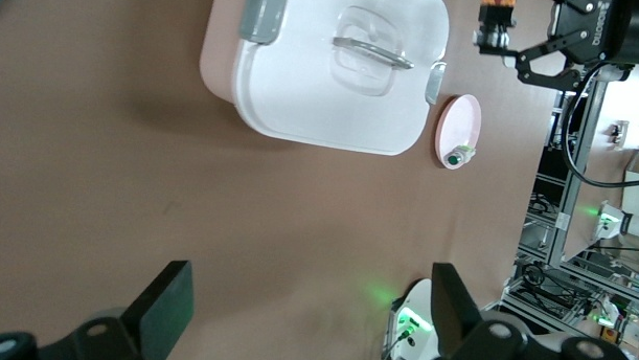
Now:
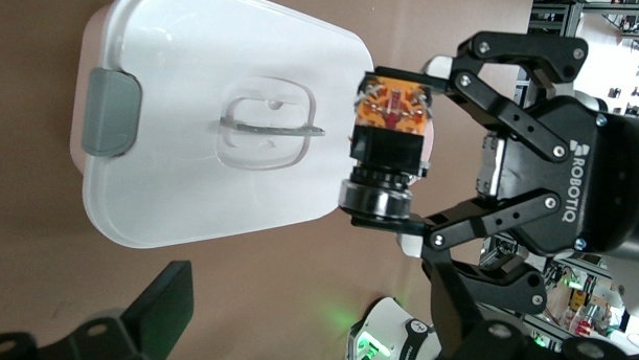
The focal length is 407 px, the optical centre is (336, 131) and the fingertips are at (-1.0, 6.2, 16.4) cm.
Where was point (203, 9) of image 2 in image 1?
out of view
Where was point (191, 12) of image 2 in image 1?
out of view
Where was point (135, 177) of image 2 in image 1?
[273, 68]
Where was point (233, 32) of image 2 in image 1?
out of view
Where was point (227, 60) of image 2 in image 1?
out of view
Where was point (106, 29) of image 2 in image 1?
out of view
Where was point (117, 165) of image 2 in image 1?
[263, 53]
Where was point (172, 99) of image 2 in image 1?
[305, 9]
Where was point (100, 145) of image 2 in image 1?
[257, 31]
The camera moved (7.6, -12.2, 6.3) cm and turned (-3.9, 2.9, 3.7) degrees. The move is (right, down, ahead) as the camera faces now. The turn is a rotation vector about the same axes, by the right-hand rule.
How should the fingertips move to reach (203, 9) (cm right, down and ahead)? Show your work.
In image 1: out of view, so can't triangulate
Estimated depth: about 33.8 cm
Right of the camera: about -11.2 cm
Down from the camera: about -10.1 cm
Offset = (right, down, depth) - fingertips = (-11.2, -10.1, 33.8) - (-1.0, 6.2, 16.4) = (-10.2, -16.3, 17.4) cm
Between the fingers? no
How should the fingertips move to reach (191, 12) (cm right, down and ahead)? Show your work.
In image 1: out of view, so can't triangulate
Estimated depth: about 33.2 cm
Right of the camera = (x - centre x) * depth / focal length = (191 - 336) * 33.2 / 407 = -11.8 cm
Down from the camera = (y - centre y) * depth / focal length = (12 - 131) * 33.2 / 407 = -9.7 cm
Offset = (right, down, depth) - fingertips = (-11.8, -9.7, 33.2) - (-1.0, 6.2, 16.4) = (-10.8, -15.9, 16.8) cm
Between the fingers? no
